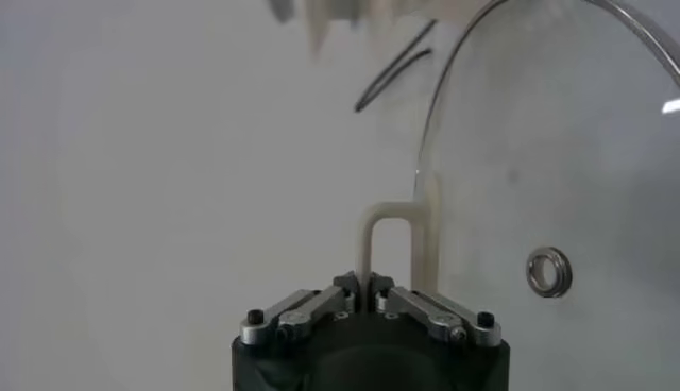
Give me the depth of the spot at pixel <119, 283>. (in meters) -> 0.558 m
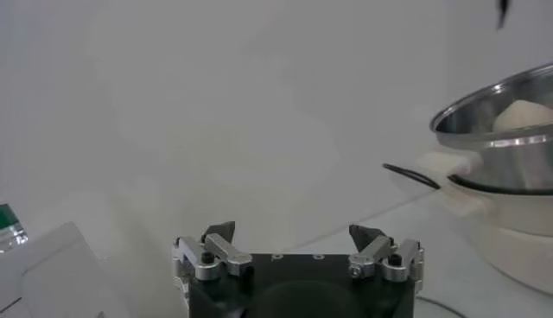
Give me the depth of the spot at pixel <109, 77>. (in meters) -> 0.630 m
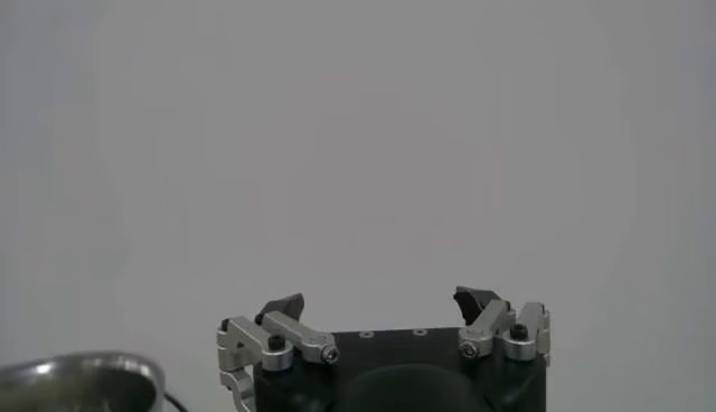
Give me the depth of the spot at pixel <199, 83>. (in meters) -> 0.459 m
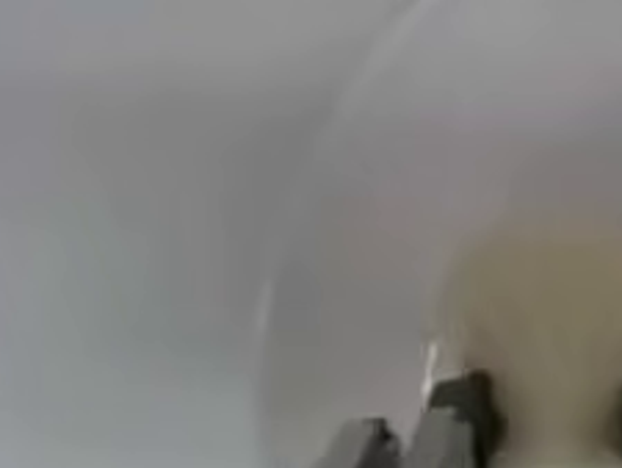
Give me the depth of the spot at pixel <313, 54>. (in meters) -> 0.274 m
